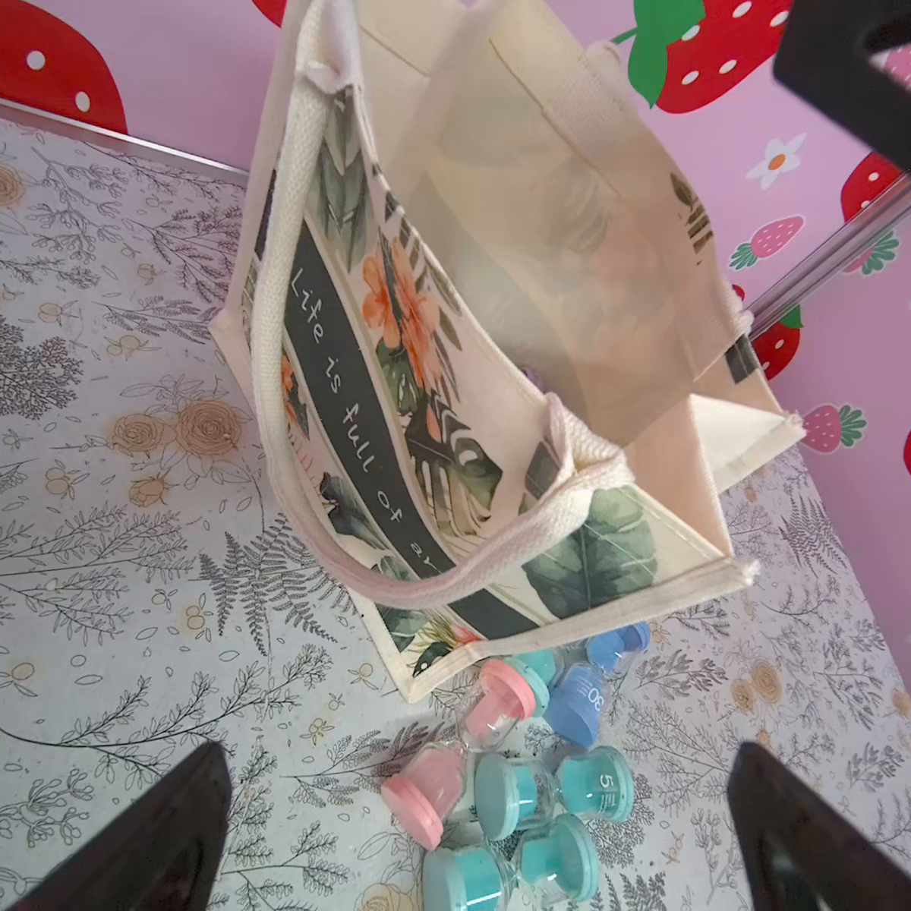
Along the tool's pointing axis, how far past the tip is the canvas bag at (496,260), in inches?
9.2 inches
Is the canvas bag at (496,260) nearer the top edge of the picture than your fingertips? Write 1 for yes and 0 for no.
1
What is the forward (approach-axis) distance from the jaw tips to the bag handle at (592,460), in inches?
3.1 inches
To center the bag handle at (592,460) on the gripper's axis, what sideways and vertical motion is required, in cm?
right by 3.2 centimetres / up by 2.0 centimetres
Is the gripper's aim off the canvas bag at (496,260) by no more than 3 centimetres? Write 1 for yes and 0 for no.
0
